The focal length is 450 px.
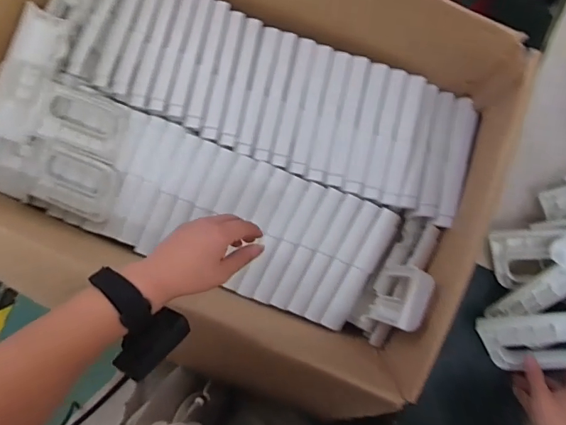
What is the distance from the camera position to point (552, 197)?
0.61 meters

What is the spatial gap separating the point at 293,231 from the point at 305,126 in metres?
0.17

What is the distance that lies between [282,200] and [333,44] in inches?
10.22

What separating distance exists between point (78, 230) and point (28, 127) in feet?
0.58

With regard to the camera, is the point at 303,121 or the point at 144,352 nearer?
the point at 144,352

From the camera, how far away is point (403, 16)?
23.29 inches

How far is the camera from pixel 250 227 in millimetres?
479

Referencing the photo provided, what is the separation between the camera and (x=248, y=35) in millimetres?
724

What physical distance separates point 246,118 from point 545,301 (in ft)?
1.66

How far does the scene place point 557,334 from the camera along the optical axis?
1.812 ft

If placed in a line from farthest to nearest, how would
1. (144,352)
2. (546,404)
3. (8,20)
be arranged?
(8,20) → (546,404) → (144,352)

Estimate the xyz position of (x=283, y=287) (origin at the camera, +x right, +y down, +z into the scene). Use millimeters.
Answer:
(0, 117, 707)

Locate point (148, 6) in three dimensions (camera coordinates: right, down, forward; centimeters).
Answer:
(-21.4, -33.0, 73.2)

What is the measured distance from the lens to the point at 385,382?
540mm

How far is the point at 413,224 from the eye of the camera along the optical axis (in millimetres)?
728

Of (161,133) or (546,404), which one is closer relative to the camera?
(546,404)

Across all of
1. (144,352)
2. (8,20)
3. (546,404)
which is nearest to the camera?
(144,352)

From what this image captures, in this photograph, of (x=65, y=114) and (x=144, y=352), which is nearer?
(x=144, y=352)

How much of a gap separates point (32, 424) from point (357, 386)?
1.002 ft

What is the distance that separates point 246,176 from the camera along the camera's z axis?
28.56 inches

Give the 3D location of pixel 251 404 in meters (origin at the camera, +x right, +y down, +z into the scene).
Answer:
(-0.048, 0.289, 0.683)

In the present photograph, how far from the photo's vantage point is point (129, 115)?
727 mm

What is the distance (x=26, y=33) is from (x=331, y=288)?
23.80 inches
